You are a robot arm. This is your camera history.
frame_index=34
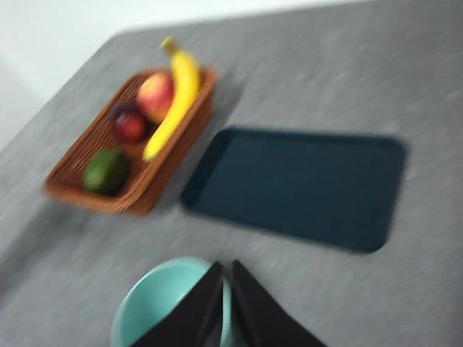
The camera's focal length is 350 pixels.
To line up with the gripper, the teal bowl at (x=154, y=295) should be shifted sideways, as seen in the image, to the right.
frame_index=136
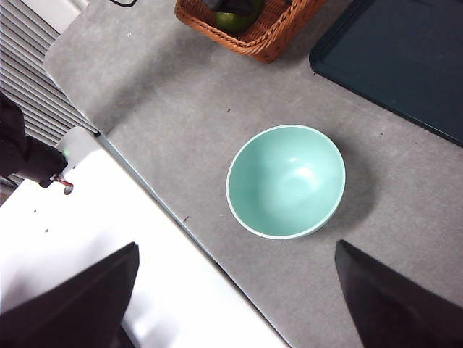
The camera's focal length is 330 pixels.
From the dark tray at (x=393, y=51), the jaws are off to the left as seen in the photo.
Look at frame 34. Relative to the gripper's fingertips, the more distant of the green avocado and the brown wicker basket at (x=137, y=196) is the green avocado.
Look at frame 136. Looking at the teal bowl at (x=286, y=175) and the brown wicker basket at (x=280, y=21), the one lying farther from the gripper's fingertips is the brown wicker basket.
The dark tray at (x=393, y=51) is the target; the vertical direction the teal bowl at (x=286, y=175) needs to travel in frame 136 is up.
